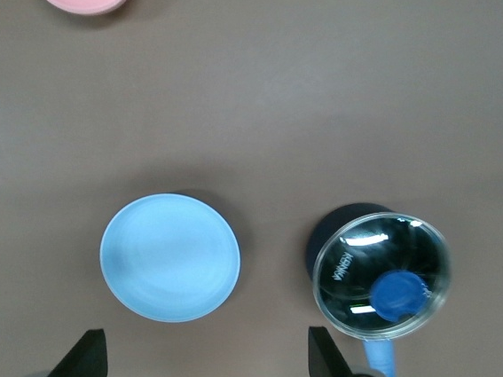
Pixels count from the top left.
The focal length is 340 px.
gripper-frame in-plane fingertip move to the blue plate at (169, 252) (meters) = 0.075 left, 0.044 down
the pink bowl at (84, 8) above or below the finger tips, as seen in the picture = above
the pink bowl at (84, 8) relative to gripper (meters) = 0.167 left, 0.277 up, 0.295 forward
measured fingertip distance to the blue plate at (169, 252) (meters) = 0.354
